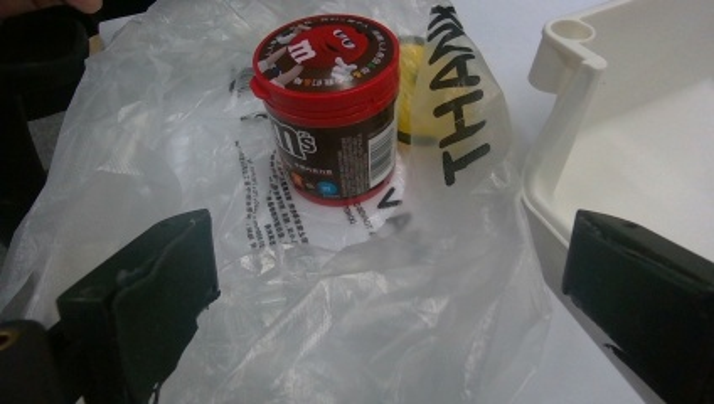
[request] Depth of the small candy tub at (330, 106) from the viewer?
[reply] 144 mm
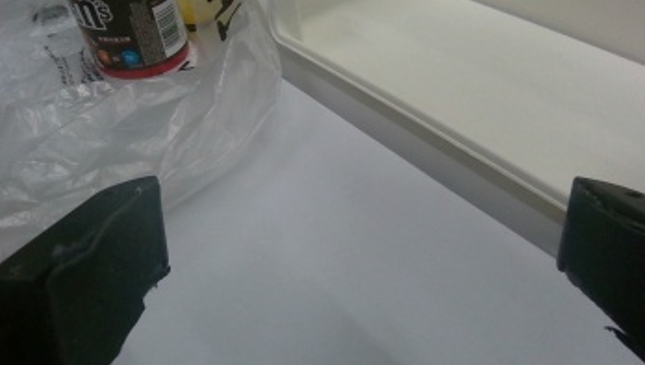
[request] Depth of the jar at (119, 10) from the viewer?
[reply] 233 mm
